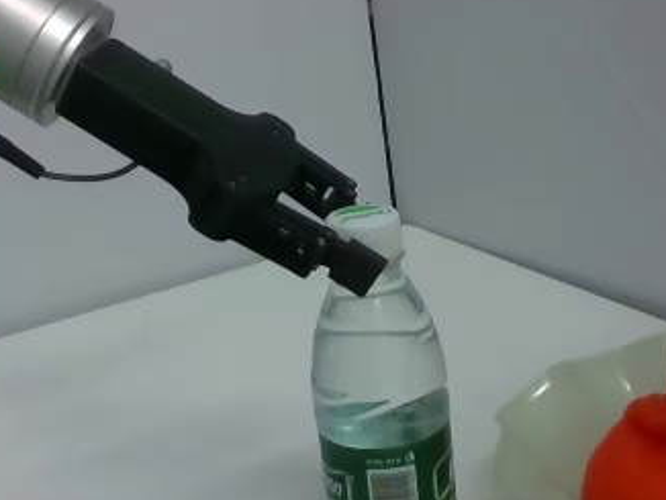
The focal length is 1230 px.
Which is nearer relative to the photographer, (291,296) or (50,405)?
(50,405)

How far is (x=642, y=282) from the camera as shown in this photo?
850 millimetres

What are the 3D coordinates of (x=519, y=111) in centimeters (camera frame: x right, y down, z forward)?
(13.7, -10.2, 91.2)

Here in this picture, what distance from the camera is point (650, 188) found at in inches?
32.09

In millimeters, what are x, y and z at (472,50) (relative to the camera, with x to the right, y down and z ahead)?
(106, -151, 941)

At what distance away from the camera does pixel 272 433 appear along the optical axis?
2.430 feet

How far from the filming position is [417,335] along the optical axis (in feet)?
1.757

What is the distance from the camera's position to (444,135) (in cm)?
100.7

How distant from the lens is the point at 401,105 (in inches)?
41.30

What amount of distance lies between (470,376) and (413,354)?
0.835 feet

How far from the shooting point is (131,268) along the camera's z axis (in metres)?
1.008

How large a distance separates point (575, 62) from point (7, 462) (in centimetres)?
45.3

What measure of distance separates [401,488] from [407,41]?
54.8 cm

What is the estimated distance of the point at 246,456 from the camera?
0.719 m

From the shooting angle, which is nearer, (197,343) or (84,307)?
(197,343)

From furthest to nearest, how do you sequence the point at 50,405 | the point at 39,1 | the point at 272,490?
the point at 50,405, the point at 272,490, the point at 39,1

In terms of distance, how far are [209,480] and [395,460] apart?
18.9 cm

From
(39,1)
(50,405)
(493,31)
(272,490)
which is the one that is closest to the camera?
(39,1)

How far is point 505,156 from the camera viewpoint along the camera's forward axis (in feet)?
3.094

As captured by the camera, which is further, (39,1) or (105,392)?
(105,392)

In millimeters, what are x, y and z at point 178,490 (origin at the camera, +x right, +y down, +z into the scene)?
(-86, 135, 689)

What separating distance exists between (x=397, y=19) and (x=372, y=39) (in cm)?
4.3

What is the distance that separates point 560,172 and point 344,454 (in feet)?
1.345
